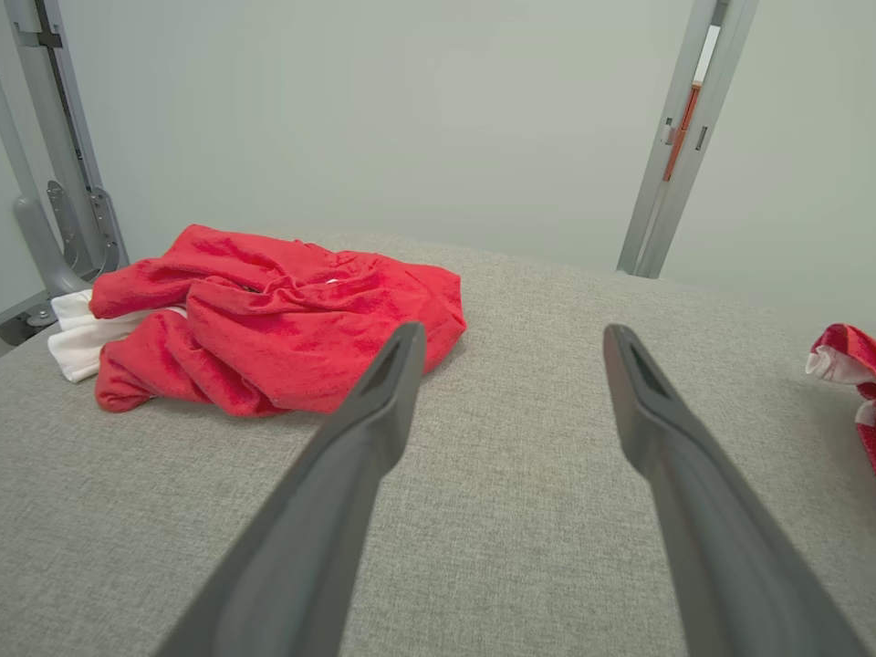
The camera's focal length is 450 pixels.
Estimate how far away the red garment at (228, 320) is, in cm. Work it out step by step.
True size ≈ 21.5 cm
Opposite edges: (96, 316), (465, 329)
Size in pixels = √((465 - 96)² + (329 - 316)²) = 369 px
Distance = focal length × true size / size in pixels = 450 × 21.5 / 369 = 26.2 cm
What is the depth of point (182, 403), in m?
0.247
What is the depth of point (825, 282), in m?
0.765
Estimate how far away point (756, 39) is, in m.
0.604
